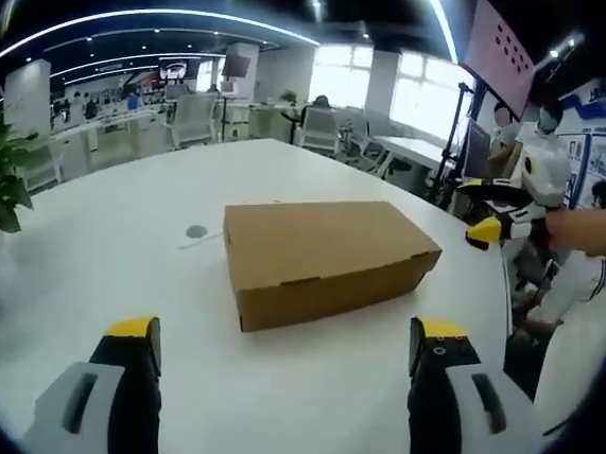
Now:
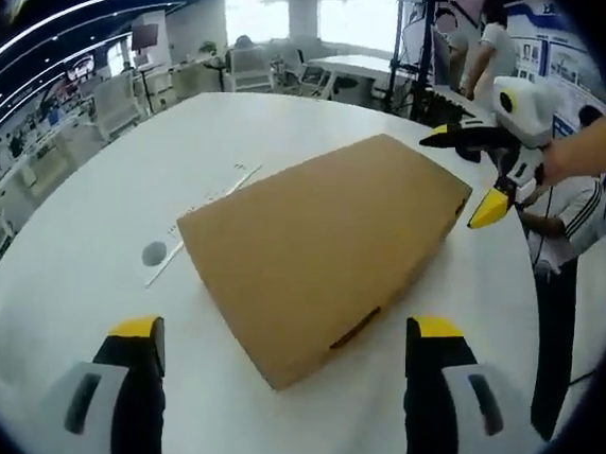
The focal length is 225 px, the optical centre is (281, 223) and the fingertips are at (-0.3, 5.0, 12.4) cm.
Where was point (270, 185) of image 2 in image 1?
[293, 207]
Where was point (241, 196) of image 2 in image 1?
[272, 207]
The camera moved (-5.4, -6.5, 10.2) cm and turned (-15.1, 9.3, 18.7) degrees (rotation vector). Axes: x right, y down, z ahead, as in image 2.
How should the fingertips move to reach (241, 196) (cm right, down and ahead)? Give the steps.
In image 1: (272, 207)
Lens distortion: small
Without the rotation = (272, 207) rotated by (15.1, -9.3, -18.7) degrees = (219, 155)
Disparity in y = 155 − 196 = -41 px
Pixels from centre = 155 − 223 = -68 px
Depth = (focal length × move down − pixels from centre × move ahead) ÷ disparity = (225 × (-6.5) − (-68) × 10.2) ÷ (-41) = (-1462.5 − (-693.6)) ÷ (-41) = -768.9 ÷ (-41) = 18.8 cm
Right of the camera = (x − centre x) × depth ÷ focal length = (241 − 281) × 18.8 ÷ 225 = -3.3 cm
Down from the camera = (y − centre y) × depth ÷ focal length = (196 − 223) × 18.8 ÷ 225 = -2.3 cm
Offset = (right, down, depth) − fingertips = (-3.3, -2.3, 18.8) − (-0.3, 5.0, 12.4) = (-3.0, -7.3, 6.4) cm
Would closing now pinch that exact spot? no
